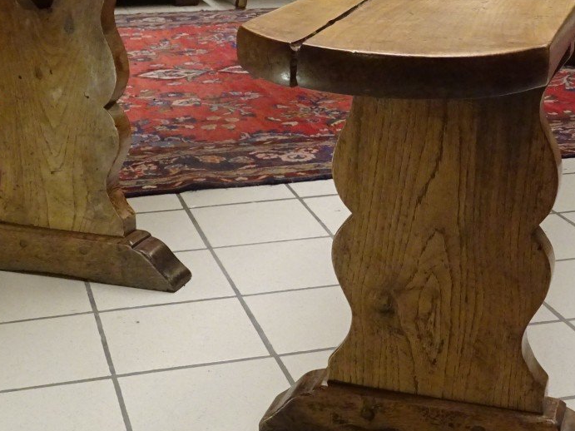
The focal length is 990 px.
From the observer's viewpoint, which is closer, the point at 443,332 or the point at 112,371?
the point at 443,332

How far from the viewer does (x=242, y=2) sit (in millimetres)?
4771

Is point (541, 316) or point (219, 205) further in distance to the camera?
point (219, 205)

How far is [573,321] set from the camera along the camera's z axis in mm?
1834

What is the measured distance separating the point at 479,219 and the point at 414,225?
0.09 meters

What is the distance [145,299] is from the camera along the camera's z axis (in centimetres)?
192

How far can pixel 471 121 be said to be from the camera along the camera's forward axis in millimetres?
1287

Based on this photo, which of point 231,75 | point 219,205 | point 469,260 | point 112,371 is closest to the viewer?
point 469,260

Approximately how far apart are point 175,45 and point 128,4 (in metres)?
1.10

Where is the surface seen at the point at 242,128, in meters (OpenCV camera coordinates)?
(-0.13, -0.26, 2.95)

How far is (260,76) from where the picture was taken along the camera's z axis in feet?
3.68

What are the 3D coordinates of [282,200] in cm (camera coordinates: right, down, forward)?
(-1, -4, 242)

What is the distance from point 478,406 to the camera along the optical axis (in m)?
1.41

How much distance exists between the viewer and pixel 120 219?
6.41 feet

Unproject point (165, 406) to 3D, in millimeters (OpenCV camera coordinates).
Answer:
(-191, 299, 1564)

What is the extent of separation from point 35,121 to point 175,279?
16.3 inches

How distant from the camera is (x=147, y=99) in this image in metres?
3.24

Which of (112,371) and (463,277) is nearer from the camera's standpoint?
(463,277)

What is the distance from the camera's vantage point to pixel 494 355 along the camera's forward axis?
4.51ft

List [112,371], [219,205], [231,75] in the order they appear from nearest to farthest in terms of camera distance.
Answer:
[112,371], [219,205], [231,75]

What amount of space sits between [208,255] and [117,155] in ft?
1.06

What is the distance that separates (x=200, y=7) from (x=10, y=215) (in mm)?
3022

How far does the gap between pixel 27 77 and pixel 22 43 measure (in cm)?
7
